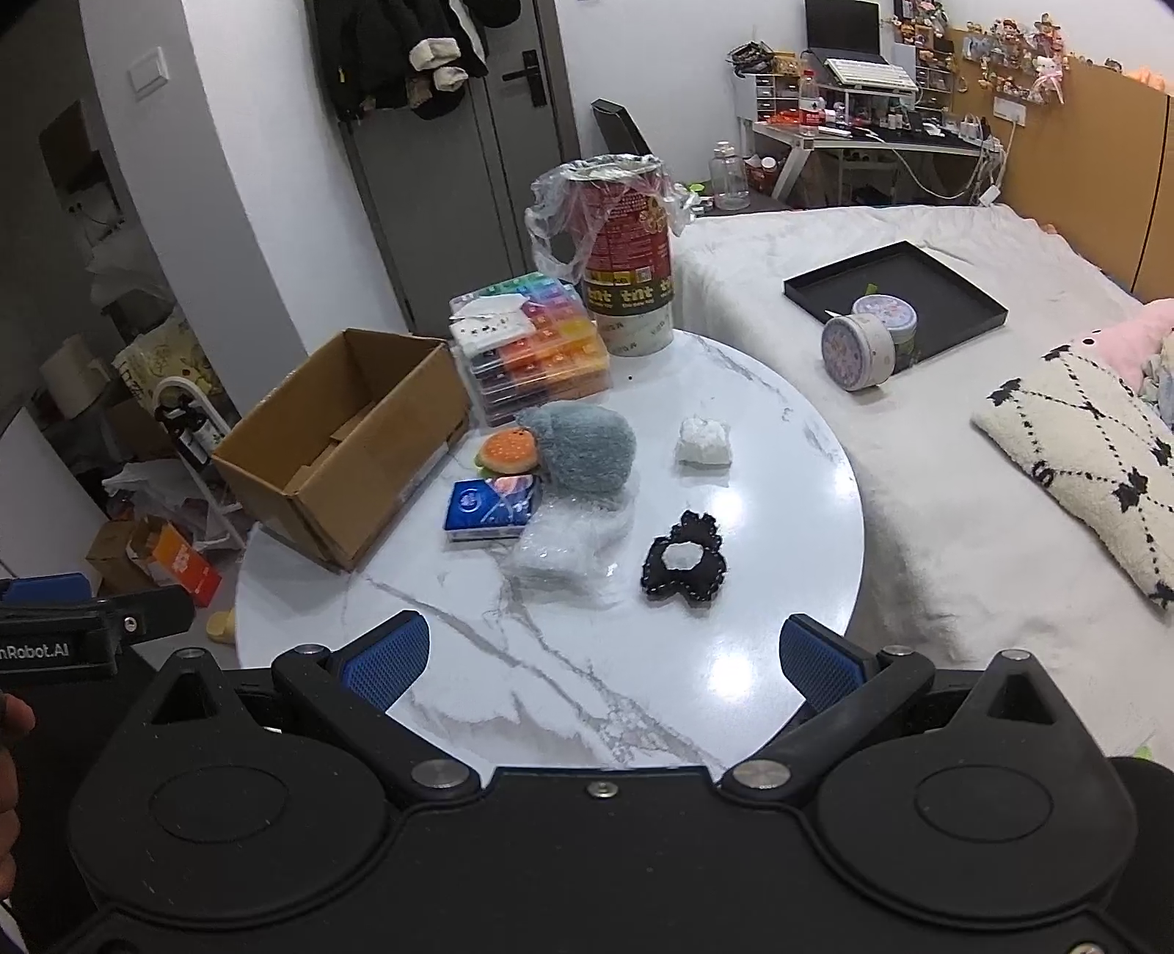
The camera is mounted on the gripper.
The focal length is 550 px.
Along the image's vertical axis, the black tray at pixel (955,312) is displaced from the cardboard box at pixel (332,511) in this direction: up.
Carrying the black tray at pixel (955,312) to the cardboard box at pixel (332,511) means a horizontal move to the left in the frame.
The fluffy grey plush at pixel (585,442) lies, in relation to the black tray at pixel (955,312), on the left side of it in the image.
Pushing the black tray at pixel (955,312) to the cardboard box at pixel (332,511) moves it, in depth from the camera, closer
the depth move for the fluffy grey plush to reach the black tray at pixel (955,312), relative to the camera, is farther
